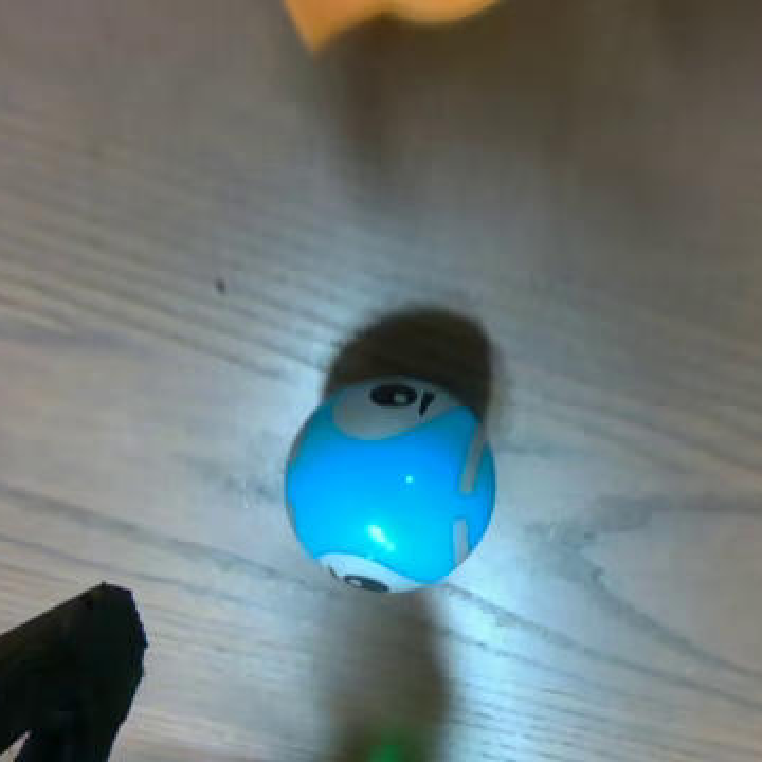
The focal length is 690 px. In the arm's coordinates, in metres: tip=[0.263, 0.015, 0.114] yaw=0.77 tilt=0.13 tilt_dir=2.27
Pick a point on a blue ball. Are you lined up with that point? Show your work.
Blue ball: pixel (390, 475)
Going straight down, the gripper lands at: (447, 395)
Error right in the picture ≈ -0.013 m
Error up in the picture ≈ -0.014 m
Picture right, in the arm's axes = (cos(yaw), sin(yaw)) = (cos(0.77), sin(0.77)) = (0.718, 0.696)
Picture up, in the arm's axes = (-sin(yaw), cos(yaw)) = (-0.696, 0.718)
Move = error right · picture right + error up · picture up = -0.013 · (0.718, 0.696) + (-0.014) · (-0.696, 0.718) = (0.000, -0.019) m
Goal = tip + move = (0.263, 0.015) + (0.000, -0.019) = (0.263, -0.004) m
Length of the move = √(0.000² + (-0.019)²) = 0.019 m
Lined up (within 0.02 m)? 0.019 < 0.02, so yes
